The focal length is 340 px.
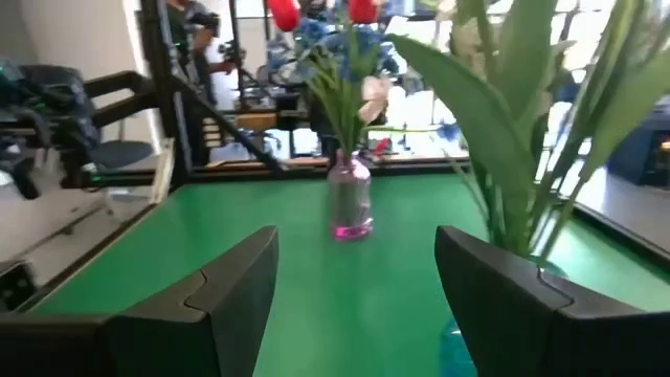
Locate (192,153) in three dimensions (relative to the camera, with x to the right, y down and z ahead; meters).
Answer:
(-0.325, -0.073, 0.779)

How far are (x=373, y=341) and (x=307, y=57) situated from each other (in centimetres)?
33.1

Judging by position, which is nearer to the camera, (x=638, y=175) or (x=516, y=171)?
(x=516, y=171)

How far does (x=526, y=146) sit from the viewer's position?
0.442 ft

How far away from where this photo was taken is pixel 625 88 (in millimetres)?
159

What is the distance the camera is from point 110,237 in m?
0.53

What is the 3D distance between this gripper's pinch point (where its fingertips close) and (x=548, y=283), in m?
0.05

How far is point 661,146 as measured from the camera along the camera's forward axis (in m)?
2.72

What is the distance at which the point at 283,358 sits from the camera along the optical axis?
29.5 centimetres

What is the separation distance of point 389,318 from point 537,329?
0.963 ft

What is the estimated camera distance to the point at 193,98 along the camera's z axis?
708 mm

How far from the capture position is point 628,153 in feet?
9.58

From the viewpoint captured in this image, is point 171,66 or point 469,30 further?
point 171,66

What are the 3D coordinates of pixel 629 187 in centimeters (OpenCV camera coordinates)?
(241.8, 2.6, 273.5)

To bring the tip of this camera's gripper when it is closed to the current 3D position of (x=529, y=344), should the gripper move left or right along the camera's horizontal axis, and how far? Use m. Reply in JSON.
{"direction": "right", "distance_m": 0.027}

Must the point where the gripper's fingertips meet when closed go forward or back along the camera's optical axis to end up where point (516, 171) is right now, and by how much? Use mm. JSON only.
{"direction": "forward", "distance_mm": 32}

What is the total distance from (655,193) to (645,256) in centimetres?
303.3

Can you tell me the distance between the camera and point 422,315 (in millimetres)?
338

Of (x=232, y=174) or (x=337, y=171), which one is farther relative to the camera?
(x=232, y=174)

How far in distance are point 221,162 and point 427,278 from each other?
2.045ft

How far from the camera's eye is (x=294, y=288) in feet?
1.28

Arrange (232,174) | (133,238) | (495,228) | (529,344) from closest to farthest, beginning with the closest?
1. (529,344)
2. (495,228)
3. (133,238)
4. (232,174)

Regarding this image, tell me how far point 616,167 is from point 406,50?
3.89 m

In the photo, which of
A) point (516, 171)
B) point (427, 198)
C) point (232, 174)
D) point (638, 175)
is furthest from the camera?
point (638, 175)

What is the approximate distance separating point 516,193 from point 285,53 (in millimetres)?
370

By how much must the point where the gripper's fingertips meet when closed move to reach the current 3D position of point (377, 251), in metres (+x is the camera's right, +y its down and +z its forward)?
(0.048, 0.071, 0.347)

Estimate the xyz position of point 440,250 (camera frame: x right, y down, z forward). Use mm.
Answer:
(32, 20, 103)
